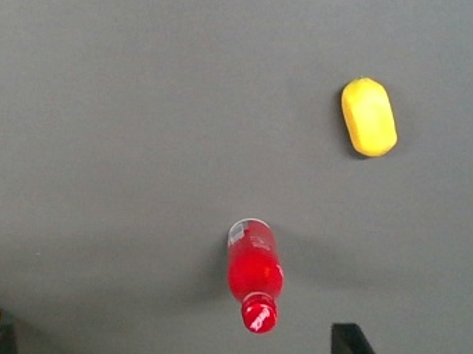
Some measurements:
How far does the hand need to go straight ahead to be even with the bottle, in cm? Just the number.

31.9

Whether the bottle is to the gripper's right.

Yes.

